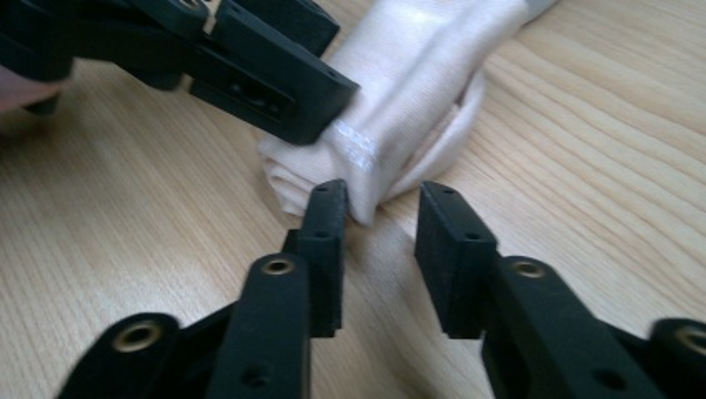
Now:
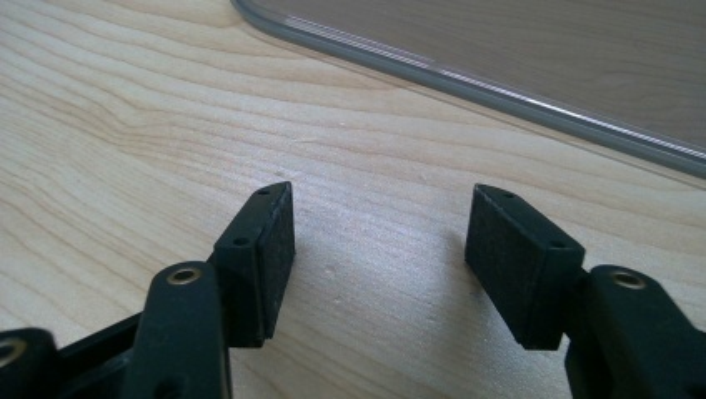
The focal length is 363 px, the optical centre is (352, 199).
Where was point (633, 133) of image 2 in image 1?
out of view
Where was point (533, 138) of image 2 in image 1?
out of view
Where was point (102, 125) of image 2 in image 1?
[661, 277]
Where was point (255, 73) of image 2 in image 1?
out of view
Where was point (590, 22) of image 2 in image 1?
out of view
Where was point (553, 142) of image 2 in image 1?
out of view
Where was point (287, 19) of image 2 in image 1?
out of view
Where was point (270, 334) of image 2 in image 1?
on the gripper
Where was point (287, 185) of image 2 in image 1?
on the gripper
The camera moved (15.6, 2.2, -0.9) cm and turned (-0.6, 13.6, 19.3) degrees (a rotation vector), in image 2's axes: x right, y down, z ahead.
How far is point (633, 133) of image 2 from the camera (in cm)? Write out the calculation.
Same point in image 1: out of view, so can't triangulate
Depth by eye ≈ 12.8 cm
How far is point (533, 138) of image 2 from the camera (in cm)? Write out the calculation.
Same point in image 1: out of view, so can't triangulate
Depth by eye ≈ 12.8 cm
